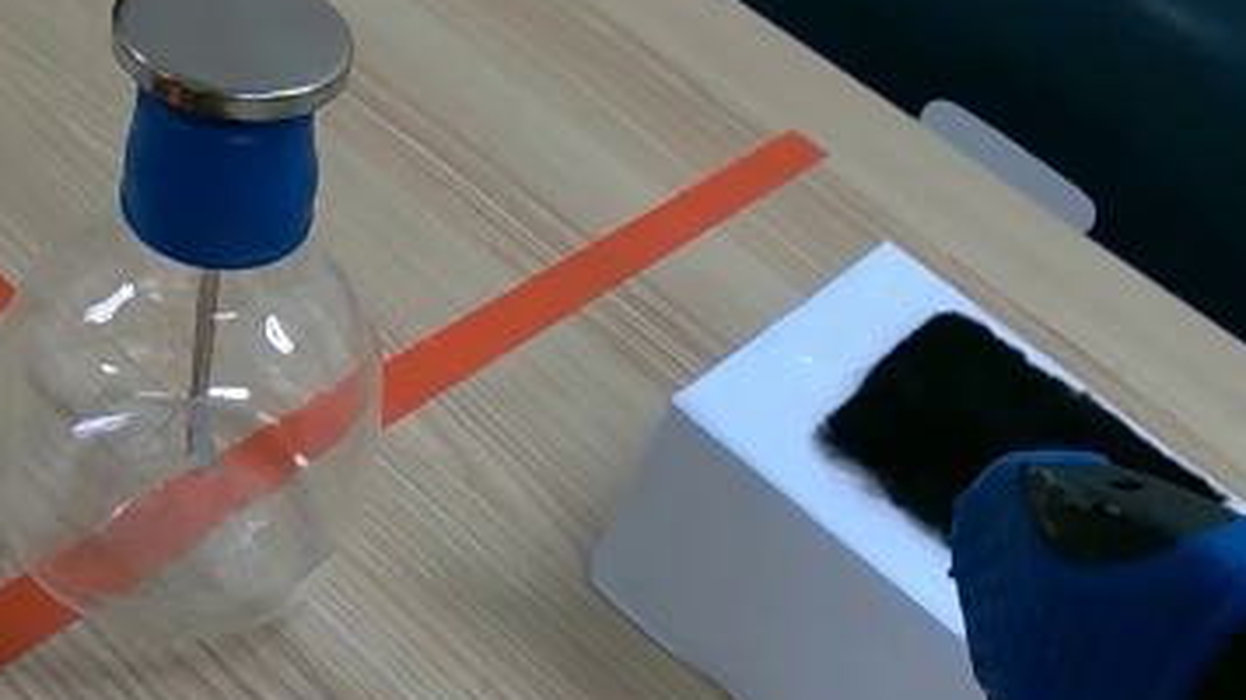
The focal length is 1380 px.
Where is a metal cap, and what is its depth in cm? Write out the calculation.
Position in the image: (229, 43)
Edges: (113, 42), (351, 42)
Apparent size = 351 - 113 = 238 px
Physical size ≈ 4.6 cm
Depth = focal length × physical size / apparent size = 1380 × 4.6 / 238 = 26.7 cm
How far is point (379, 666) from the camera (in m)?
0.366
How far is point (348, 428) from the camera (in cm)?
33.2
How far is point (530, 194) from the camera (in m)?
0.511
